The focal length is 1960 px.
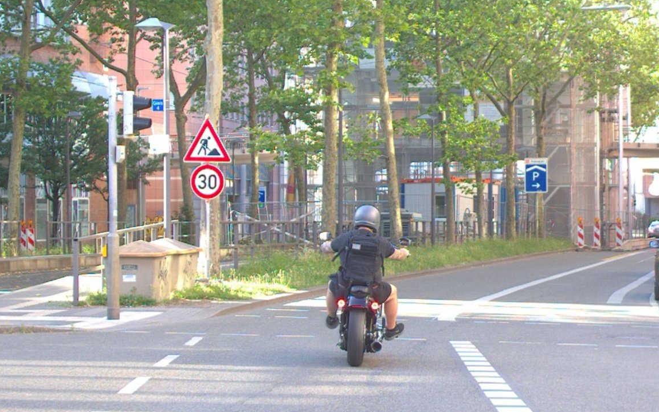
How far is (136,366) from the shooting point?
1873 centimetres

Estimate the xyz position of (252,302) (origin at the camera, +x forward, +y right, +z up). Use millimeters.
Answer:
(29708, -1159, -1459)

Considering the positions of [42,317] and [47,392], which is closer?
[47,392]

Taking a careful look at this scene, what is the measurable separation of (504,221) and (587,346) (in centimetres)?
5305

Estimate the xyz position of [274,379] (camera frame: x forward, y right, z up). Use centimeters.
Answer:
(1760, -49, -154)

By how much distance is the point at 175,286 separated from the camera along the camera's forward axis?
1176 inches

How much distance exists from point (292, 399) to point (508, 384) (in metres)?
2.40

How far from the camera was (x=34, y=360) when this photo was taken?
1927 centimetres

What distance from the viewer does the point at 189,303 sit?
29.7 meters

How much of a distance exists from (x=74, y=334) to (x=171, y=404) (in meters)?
7.96

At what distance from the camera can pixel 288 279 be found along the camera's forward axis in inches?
1440

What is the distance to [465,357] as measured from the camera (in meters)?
20.8

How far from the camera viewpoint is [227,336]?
23.6 metres

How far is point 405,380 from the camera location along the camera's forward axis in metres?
17.7

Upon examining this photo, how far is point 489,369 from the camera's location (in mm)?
18994

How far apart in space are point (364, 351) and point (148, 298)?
11.8 metres

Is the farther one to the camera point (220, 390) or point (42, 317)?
point (42, 317)

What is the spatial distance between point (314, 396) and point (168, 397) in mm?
1201

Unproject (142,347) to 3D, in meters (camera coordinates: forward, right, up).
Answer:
(21.44, -2.03, -1.53)

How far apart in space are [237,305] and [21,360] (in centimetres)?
1014
